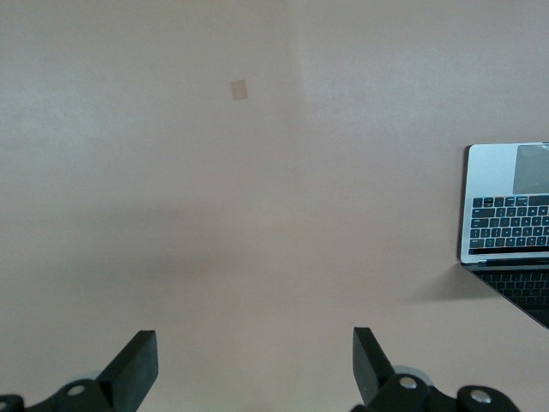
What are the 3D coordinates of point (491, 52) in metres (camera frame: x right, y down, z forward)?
(0.346, -0.254, 0.532)

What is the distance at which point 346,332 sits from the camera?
0.621 m

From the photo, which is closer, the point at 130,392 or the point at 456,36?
the point at 130,392

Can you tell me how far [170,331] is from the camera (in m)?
0.613

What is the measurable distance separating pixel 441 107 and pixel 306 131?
227 millimetres

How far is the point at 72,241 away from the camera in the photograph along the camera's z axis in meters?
0.578

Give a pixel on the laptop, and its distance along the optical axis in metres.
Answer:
(506, 207), 0.576 metres

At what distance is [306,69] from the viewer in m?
0.532

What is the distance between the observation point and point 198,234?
0.580 metres

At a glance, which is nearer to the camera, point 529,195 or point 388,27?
point 388,27

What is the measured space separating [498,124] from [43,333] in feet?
2.918

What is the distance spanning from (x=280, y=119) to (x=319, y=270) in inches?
10.68

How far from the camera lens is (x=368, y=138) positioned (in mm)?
555

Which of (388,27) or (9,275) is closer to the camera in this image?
(388,27)

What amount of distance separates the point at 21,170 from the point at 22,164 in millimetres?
10

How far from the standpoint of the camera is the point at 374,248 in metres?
0.591

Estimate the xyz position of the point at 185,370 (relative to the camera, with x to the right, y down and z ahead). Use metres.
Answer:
(-0.174, 0.306, 0.629)

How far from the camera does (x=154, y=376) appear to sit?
14.8 centimetres
